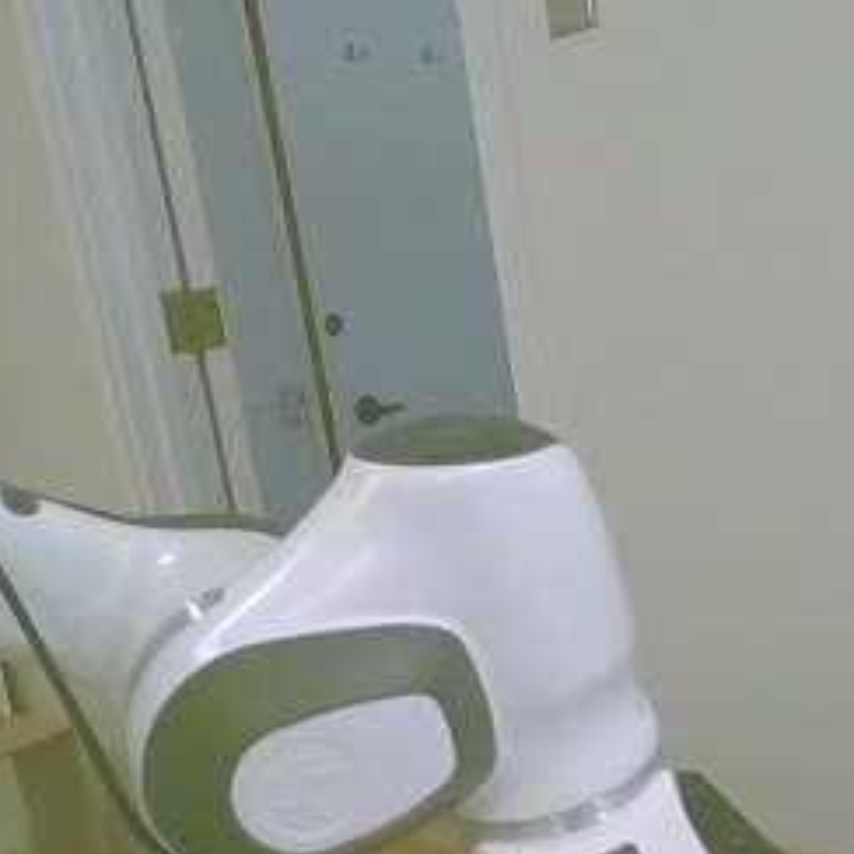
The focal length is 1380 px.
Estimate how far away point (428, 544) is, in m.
0.440
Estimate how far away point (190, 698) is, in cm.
41.8
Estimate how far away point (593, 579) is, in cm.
46.6
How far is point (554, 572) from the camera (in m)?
0.454
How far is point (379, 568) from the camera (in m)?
0.438
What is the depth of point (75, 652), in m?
0.512
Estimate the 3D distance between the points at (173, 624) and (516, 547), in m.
0.116
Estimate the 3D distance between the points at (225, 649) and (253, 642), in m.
0.009
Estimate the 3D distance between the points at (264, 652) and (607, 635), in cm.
11.6
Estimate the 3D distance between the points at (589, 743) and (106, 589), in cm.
18.9
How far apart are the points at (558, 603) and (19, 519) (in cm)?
19.6
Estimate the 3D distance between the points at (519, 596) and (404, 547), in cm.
4.1
